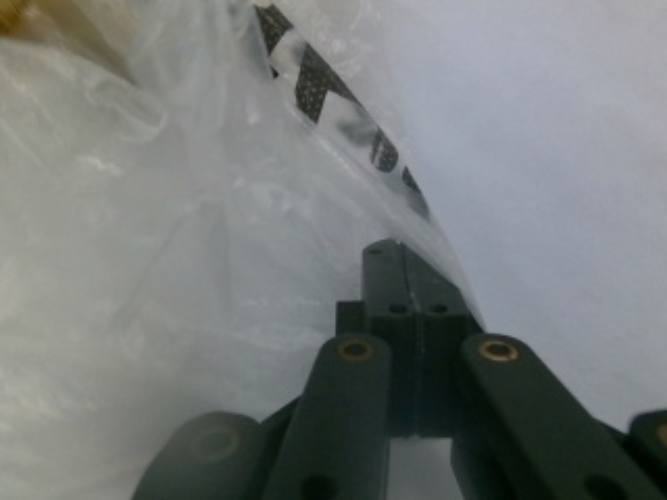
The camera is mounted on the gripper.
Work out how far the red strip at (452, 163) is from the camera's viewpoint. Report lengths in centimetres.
can't see any red strip
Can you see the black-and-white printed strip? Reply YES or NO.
YES
